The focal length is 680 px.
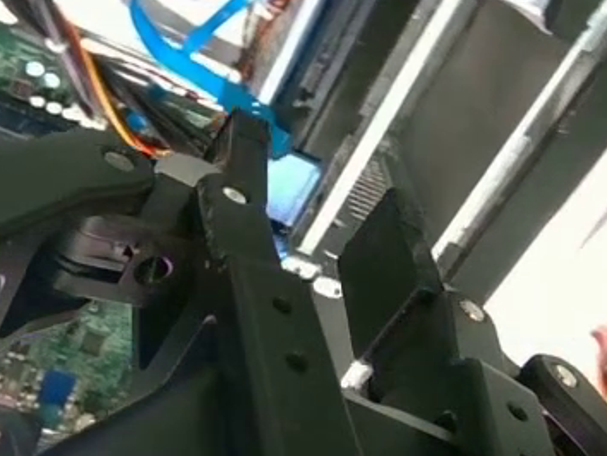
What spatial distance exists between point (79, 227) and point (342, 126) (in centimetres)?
14.5

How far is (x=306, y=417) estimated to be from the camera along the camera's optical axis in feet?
0.247

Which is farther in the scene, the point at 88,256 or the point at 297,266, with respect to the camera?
the point at 297,266

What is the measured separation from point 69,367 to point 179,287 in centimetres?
39.4

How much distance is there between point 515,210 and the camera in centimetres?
23.1

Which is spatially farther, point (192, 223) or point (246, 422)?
point (192, 223)

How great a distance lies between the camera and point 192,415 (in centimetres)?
7.8

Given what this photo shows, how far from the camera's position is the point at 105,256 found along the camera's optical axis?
107 mm

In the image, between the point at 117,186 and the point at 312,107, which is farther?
the point at 312,107

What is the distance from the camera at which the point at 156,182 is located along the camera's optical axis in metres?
0.116

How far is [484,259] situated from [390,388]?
127 millimetres

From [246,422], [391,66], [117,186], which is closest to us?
[246,422]

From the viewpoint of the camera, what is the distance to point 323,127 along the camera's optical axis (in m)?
0.235

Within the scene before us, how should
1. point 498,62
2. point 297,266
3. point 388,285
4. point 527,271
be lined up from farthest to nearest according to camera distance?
point 527,271 → point 498,62 → point 297,266 → point 388,285

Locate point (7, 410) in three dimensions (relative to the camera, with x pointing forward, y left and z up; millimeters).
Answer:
(429, 191, -118)

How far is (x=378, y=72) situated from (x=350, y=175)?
3.8cm

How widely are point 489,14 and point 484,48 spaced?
23 millimetres

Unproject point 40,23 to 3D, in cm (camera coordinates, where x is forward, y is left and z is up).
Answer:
(29.1, 11.5, 9.0)

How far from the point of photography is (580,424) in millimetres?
113

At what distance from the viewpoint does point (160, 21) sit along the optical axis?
0.365 m

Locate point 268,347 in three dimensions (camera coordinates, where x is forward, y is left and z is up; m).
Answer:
(0.082, 0.004, -0.014)

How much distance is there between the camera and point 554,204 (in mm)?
230

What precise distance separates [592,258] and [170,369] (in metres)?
0.416
